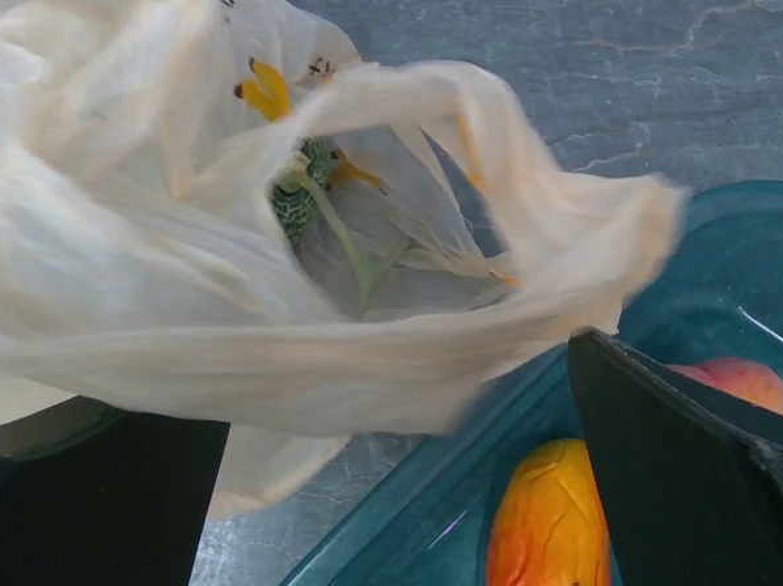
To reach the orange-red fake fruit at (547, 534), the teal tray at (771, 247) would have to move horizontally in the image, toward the left.
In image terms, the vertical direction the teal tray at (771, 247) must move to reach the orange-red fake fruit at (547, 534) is down.
